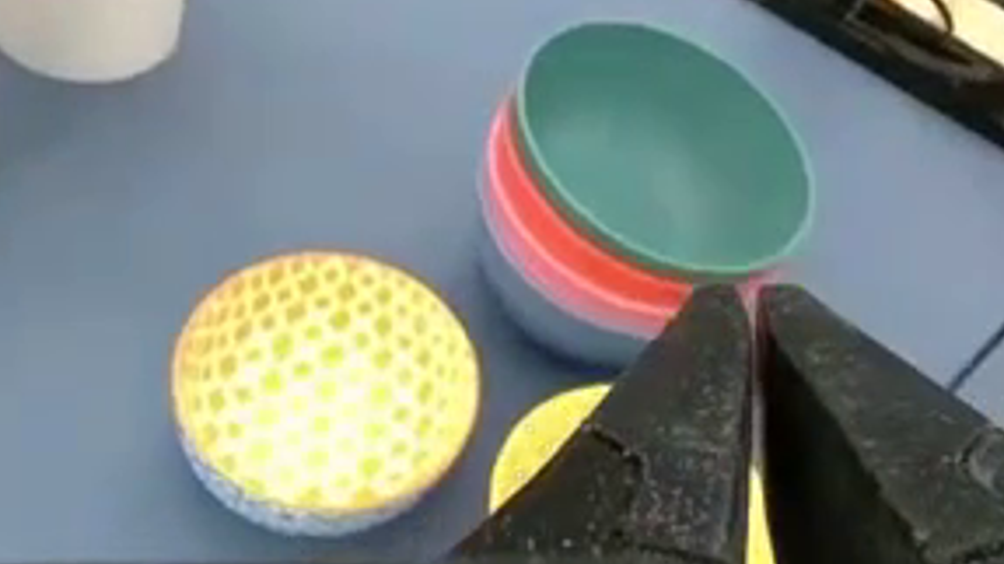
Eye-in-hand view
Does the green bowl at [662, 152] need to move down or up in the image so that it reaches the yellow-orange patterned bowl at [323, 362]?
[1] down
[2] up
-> [1] down
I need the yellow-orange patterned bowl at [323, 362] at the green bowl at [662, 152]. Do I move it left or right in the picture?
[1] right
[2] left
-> [1] right
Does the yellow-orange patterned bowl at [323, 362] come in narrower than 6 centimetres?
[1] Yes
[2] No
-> [2] No
